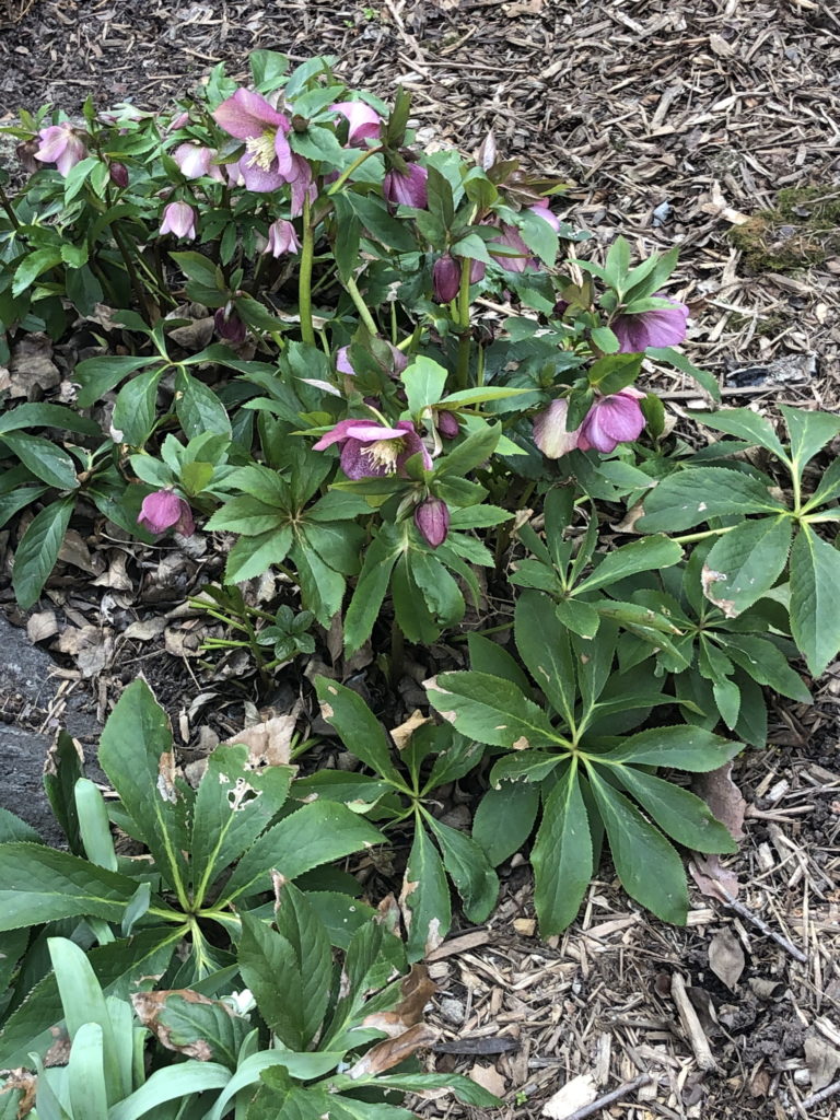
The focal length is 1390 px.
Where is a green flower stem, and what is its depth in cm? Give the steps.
Location: (306, 278)
Edge pixels: (306, 341), (307, 196)
Span in the image = sqrt((307 - 306)^2 + (341 - 196)^2) = 145 px
True span ≈ 10.1 cm
Depth = focal length * true span / span in the image = 1390 * 10.1 / 145 = 96.8 cm
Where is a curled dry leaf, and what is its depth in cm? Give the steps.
Location: (393, 1051)
Edge pixels: (347, 1075), (434, 1028)
Span in the image = sqrt((434 - 347)^2 + (1075 - 1028)^2) = 99 px
True span ≈ 5.3 cm
Depth = focal length * true span / span in the image = 1390 * 5.3 / 99 = 74.4 cm
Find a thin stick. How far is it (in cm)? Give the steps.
Location: (691, 1024)
Edge pixels: (673, 975), (709, 1069)
Span in the image = sqrt((709 - 673)^2 + (1069 - 975)^2) = 101 px
True span ≈ 6.4 cm
Depth = focal length * true span / span in the image = 1390 * 6.4 / 101 = 88.1 cm
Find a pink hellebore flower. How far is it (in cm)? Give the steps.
Location: (374, 447)
Edge pixels: (314, 444), (428, 453)
Span in the image = sqrt((428 - 314)^2 + (453 - 444)^2) = 114 px
True span ≈ 6.6 cm
Depth = focal length * true span / span in the image = 1390 * 6.6 / 114 = 80.5 cm
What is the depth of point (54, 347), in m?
1.21
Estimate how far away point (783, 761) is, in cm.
98.1
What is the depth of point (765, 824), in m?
0.96
